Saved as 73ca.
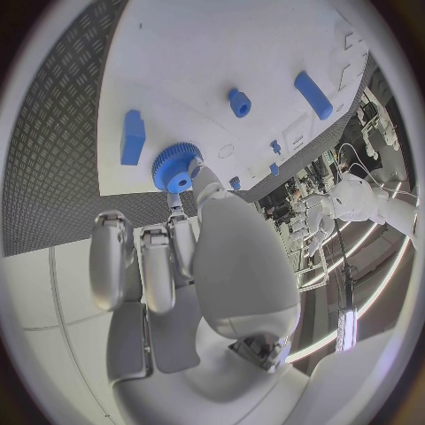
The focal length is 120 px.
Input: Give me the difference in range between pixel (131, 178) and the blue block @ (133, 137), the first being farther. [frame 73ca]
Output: About 6.1 centimetres
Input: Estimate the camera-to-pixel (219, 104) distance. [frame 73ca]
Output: About 8.1 centimetres
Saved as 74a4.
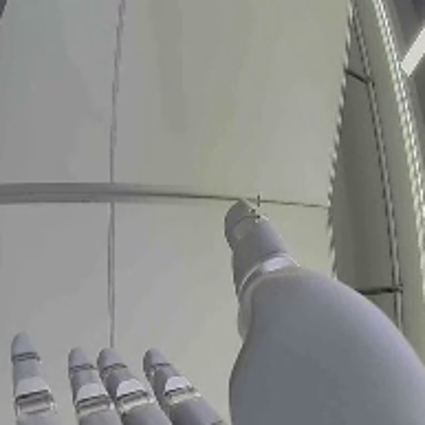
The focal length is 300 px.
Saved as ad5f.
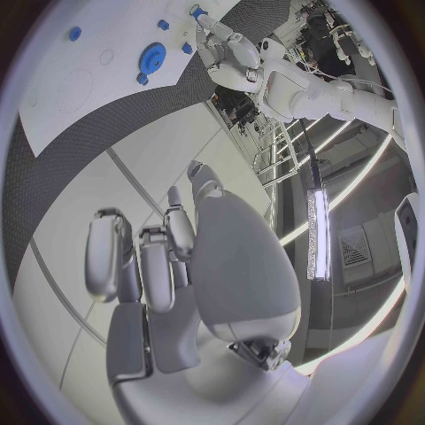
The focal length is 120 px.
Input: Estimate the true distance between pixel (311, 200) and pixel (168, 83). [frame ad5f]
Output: About 73.0 centimetres
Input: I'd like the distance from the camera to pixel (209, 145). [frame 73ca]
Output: About 13.0 centimetres
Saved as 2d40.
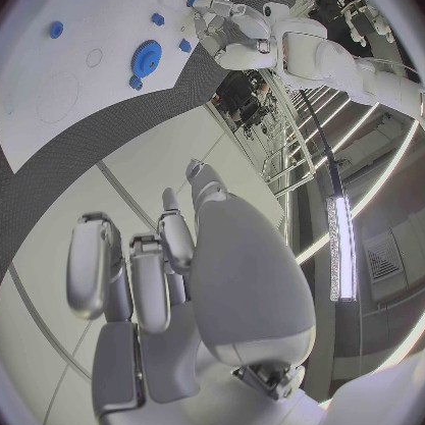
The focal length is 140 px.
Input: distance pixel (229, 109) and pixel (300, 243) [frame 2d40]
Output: About 214.0 centimetres
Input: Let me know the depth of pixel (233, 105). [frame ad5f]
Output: About 147.3 centimetres
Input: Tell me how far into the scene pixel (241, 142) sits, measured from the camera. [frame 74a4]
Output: About 92.5 centimetres
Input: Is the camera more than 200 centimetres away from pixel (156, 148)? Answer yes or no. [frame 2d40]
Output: No
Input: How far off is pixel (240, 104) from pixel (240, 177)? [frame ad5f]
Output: About 96.2 centimetres
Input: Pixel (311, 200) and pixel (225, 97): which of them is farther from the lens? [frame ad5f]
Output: Pixel (225, 97)
